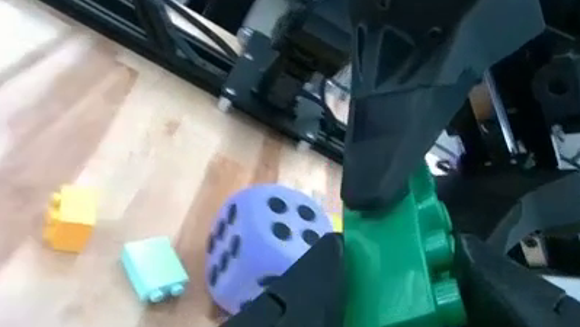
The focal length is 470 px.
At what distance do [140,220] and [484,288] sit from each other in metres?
0.353

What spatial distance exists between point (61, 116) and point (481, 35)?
396 millimetres

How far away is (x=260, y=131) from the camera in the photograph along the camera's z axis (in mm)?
572

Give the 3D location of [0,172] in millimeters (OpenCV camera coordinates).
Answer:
(-203, 7, 368)

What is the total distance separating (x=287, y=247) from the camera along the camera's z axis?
0.333 meters

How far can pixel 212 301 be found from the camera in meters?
0.370

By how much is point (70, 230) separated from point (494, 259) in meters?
0.307

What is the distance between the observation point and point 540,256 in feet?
0.617

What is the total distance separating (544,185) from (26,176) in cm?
35.8

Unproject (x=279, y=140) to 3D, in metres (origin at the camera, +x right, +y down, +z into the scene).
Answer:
(-0.010, -0.028, 0.581)

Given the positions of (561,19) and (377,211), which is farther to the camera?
(561,19)

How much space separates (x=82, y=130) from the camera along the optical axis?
1.435ft

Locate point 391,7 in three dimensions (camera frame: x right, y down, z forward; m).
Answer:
(0.032, -0.048, 0.145)

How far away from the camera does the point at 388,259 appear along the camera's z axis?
9.8 cm

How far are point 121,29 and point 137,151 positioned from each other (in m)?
0.175

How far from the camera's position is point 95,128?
44.5cm

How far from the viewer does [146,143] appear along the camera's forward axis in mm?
465

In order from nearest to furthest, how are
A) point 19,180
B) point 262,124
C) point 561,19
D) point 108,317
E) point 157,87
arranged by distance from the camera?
1. point 561,19
2. point 108,317
3. point 19,180
4. point 157,87
5. point 262,124

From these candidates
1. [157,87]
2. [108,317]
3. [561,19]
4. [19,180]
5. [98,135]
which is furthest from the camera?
[157,87]

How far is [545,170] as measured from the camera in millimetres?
154

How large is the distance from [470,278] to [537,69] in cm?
10.0

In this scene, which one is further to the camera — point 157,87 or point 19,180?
point 157,87

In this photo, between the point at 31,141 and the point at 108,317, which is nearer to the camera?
the point at 108,317
